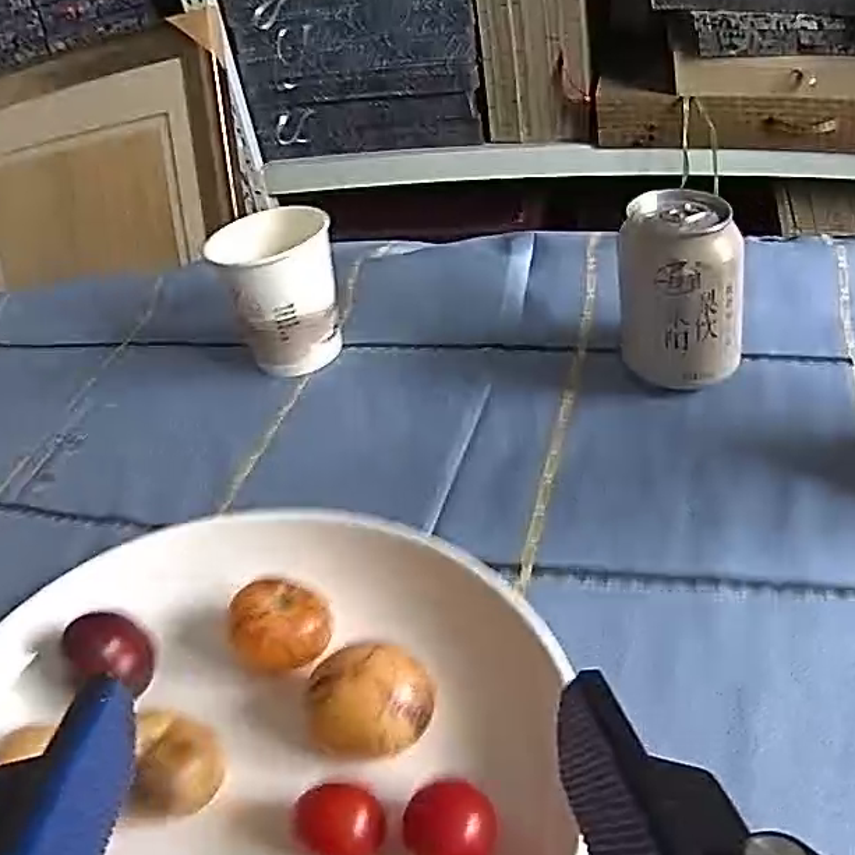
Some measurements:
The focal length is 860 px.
(1) If someone blew on the paper cup from the side facing away from the middle of the photo, which way would it drift in the image, right or left?
Solution: Right
(2) Would a person facing the camera need to reach to their left to get the paper cup?
Solution: No
